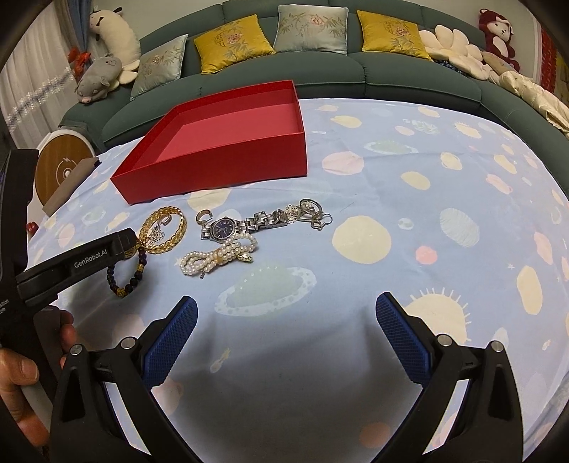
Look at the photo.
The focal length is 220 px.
Prompt: Which one is deeper in the image, the spot at (356, 60) or the spot at (283, 160)?
Response: The spot at (356, 60).

Prompt: Compute the depth of the silver watch @ (245, 222) in camera coordinates. Use mm.
Response: About 192 millimetres.

Prompt: Distance from the spot at (283, 160) to the empty red box @ (227, 160) in mm?
Response: About 55 millimetres.

Prompt: Between the empty red box @ (227, 160) and the spot at (405, 284), which is at greater depth?
Response: The empty red box @ (227, 160).

Prompt: Relative to the spot at (330, 413), how far back does the spot at (269, 313) sit in mm?
Response: About 47 millimetres.

